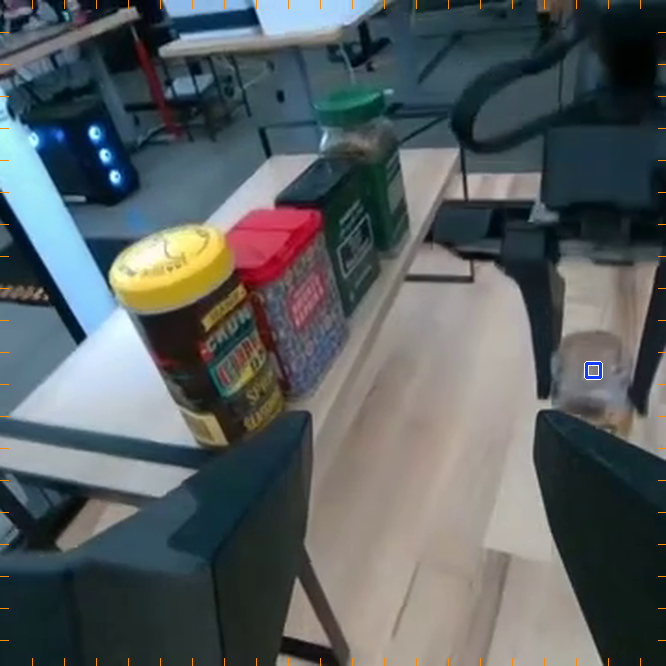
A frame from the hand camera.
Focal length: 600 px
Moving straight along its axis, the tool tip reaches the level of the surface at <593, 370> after 0.187m.
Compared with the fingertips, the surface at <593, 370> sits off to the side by 0.099m to the right.
